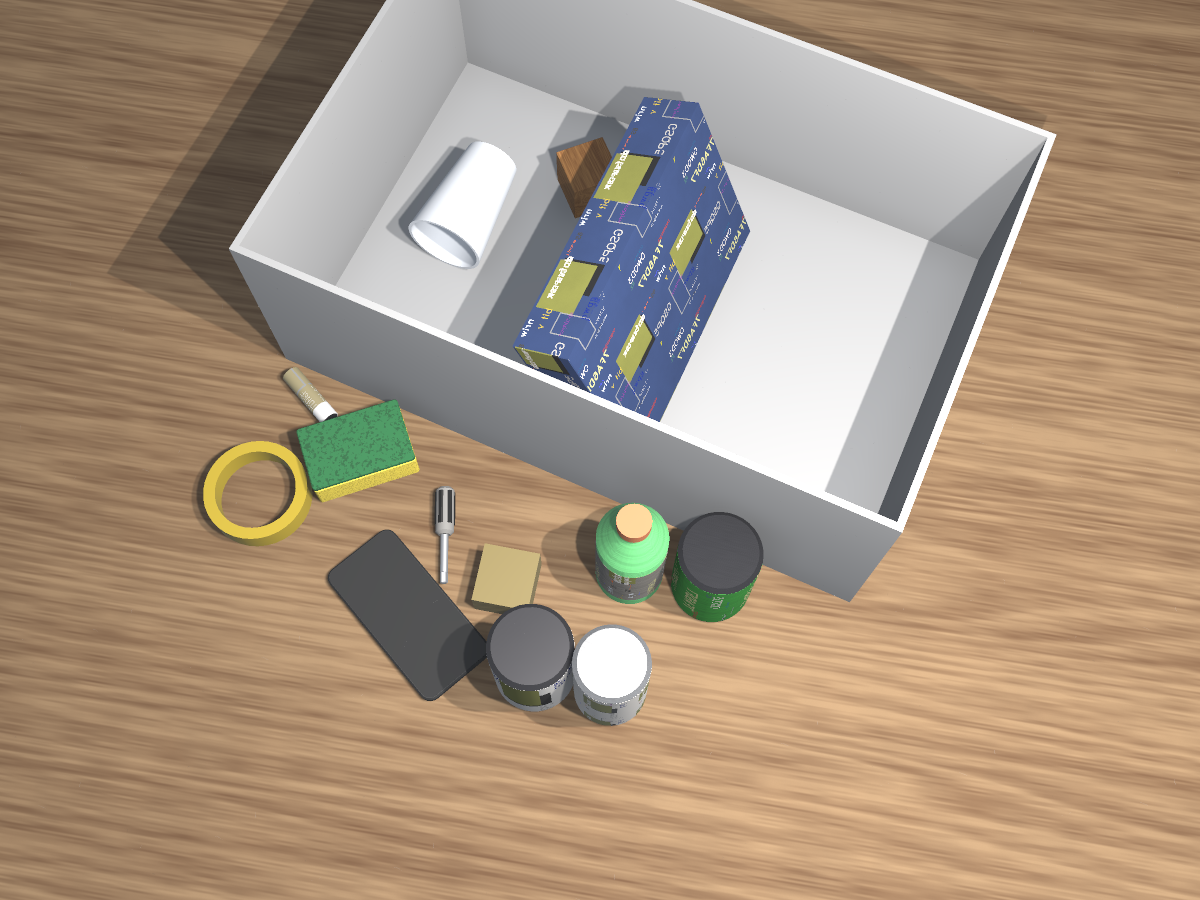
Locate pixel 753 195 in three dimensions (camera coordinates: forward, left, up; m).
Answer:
(1.365, -0.161, 0.267)

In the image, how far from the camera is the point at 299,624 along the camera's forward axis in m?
1.20

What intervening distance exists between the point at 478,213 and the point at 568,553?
0.35 m

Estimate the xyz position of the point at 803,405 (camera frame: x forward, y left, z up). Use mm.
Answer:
(1280, -200, 44)

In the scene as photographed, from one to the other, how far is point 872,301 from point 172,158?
29.55 inches

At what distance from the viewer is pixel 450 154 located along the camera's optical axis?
1.38 metres

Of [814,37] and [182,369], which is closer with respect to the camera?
[182,369]

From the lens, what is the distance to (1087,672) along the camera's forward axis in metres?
1.19

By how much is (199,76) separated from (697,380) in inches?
25.39

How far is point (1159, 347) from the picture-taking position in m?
1.31

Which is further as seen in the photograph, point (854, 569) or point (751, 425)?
point (751, 425)

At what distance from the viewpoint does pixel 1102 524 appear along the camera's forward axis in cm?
124.1

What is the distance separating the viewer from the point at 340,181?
1.23 metres

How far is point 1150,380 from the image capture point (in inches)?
50.98

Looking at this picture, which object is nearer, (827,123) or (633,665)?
(633,665)

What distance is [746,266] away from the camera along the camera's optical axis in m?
1.33

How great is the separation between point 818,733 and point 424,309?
1.853ft

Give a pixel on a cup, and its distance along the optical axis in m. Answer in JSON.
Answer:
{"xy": [465, 206], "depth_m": 1.274}
